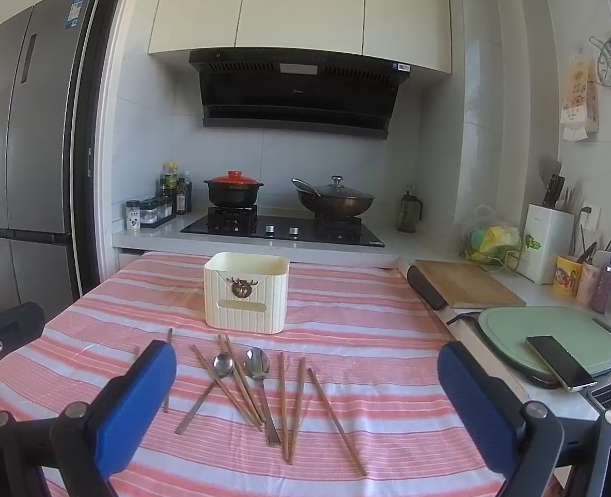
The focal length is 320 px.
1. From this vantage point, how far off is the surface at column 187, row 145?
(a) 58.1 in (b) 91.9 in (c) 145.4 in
(a)
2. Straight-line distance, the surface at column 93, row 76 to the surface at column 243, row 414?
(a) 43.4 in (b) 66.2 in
(a)
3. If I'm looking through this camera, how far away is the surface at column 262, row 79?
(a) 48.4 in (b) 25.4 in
(a)
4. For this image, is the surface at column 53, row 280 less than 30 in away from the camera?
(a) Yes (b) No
(b)
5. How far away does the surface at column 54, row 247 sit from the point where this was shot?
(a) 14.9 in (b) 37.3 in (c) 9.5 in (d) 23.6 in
(b)
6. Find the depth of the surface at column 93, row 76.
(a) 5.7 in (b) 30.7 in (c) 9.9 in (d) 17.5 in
(b)
